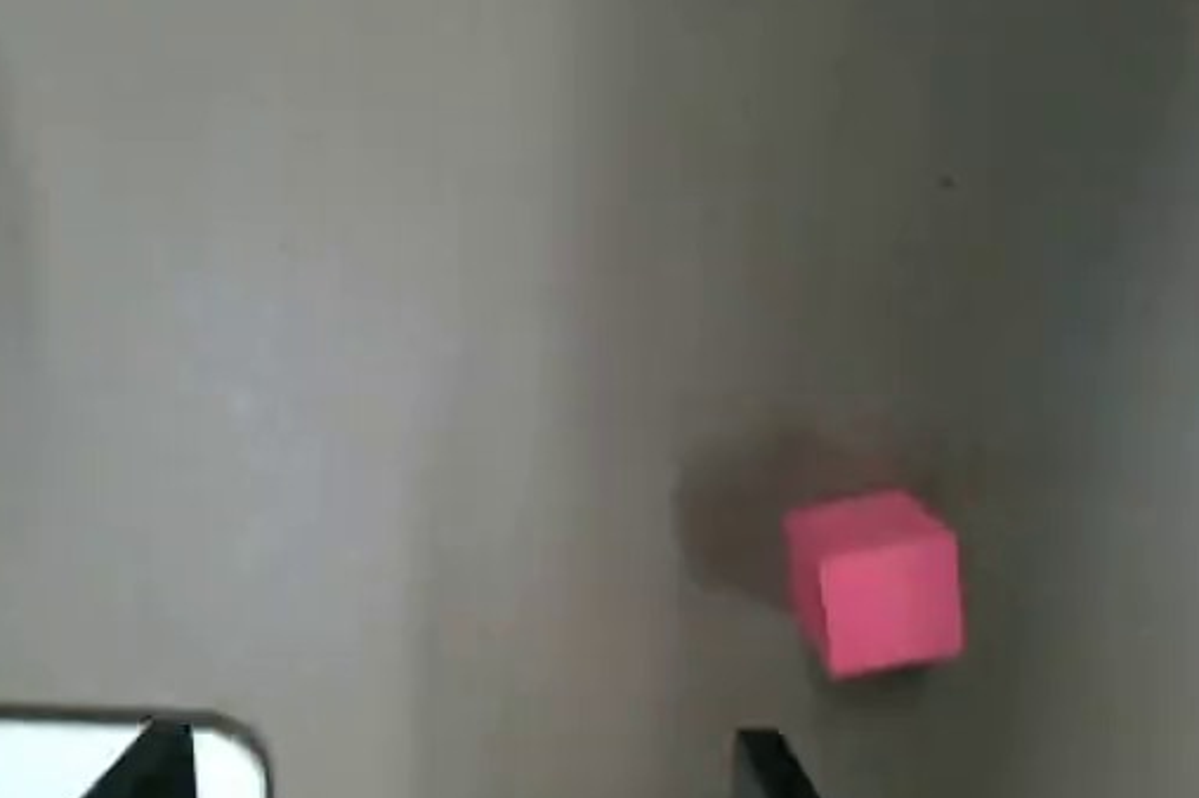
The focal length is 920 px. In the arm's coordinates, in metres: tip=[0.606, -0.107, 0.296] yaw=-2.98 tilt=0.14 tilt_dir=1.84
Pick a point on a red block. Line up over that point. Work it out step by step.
Red block: pixel (874, 563)
Where the gripper would land: (501, 386)
Offset right in the picture: about 0.165 m
Offset up in the picture: about -0.069 m
Picture right, in the arm's axes = (cos(yaw), sin(yaw)) = (cos(-2.98), sin(-2.98)) = (-0.987, -0.161)
Picture up, in the arm's axes = (-sin(yaw), cos(yaw)) = (0.161, -0.987)
Move = offset right * picture right + offset up * picture up = 0.165 * (-0.987, -0.161) + (-0.069) * (0.161, -0.987) = (-0.174, 0.042) m
New position = tip + move = (0.606, -0.107) + (-0.174, 0.042) = (0.432, -0.065) m
Length of the move = sqrt((-0.174)^2 + 0.042^2) = 0.179 m
Lined up to begin with (within 0.02 m)? 0.179 >= 0.02, so no
